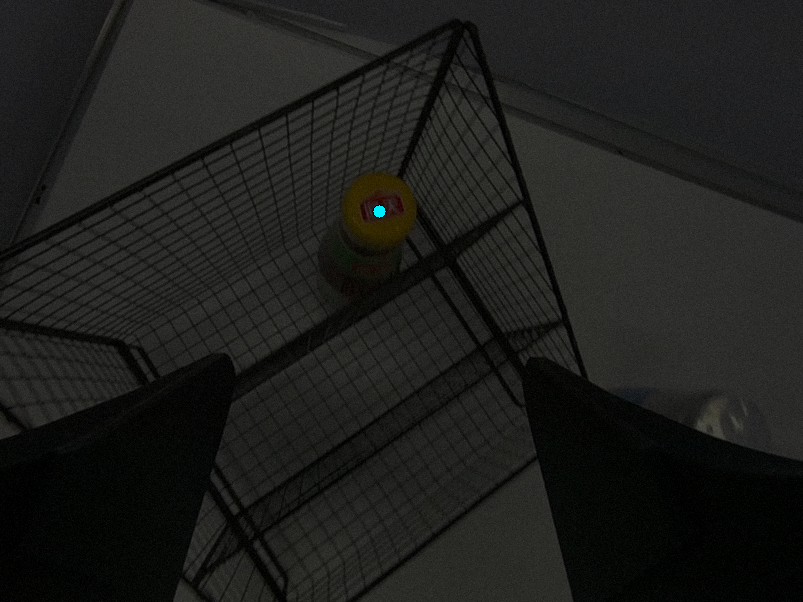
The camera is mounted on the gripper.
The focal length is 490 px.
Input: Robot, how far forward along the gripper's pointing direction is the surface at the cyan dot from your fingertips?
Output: 3.4 inches.
